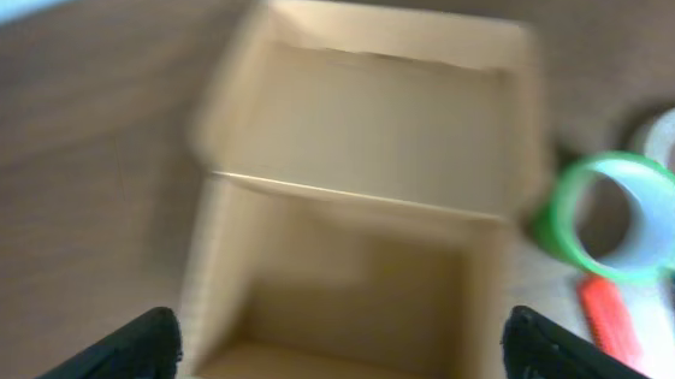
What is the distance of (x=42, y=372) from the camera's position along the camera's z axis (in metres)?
0.38

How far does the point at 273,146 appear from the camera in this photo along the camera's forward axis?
269 mm

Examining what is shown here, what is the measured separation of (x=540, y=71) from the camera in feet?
1.08

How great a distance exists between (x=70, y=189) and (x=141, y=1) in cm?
20.0

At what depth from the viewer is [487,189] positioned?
245 mm

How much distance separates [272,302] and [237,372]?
0.07 metres

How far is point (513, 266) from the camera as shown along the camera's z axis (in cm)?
32.3

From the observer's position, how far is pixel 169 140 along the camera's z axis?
0.38m

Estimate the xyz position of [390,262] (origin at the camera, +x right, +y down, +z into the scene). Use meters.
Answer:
(0.046, 0.063, 0.337)

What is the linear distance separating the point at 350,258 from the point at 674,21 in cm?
33.9

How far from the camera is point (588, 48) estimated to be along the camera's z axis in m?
0.33

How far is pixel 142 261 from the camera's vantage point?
37.1cm

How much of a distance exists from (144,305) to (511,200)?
1.085 feet

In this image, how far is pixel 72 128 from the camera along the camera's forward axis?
394mm

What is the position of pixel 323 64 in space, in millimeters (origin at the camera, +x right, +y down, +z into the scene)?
(-11, -97, 302)

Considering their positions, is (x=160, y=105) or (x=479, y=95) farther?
(x=160, y=105)

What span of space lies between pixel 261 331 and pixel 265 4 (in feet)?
0.89

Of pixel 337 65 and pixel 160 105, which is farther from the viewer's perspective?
pixel 160 105

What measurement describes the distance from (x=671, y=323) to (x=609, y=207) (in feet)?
0.33

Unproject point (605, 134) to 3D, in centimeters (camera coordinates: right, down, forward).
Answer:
(22.4, -4.6, 31.9)

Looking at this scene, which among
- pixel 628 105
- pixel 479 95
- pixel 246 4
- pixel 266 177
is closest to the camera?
pixel 266 177

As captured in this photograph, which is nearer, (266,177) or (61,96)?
(266,177)

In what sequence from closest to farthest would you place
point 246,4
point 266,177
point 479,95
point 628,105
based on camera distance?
point 266,177 < point 479,95 < point 628,105 < point 246,4
